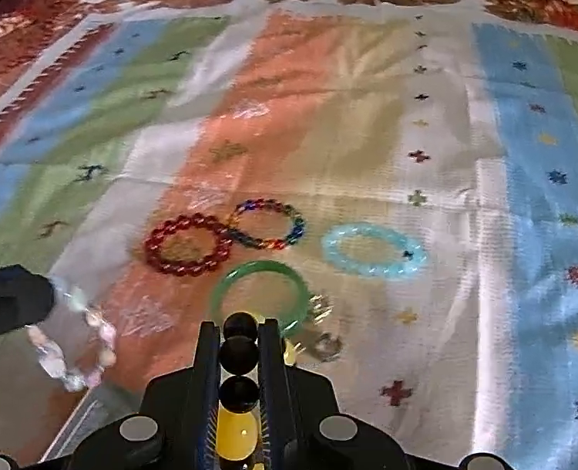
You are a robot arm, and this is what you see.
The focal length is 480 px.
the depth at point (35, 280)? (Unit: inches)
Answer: Close to 6.3 inches.
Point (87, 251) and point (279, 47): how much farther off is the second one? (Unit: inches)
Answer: I'd say 8.7 inches.
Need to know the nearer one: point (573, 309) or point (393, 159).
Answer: Should be point (573, 309).
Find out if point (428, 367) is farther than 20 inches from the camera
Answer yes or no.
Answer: no
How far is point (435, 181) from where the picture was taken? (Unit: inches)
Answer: That's 16.2 inches.
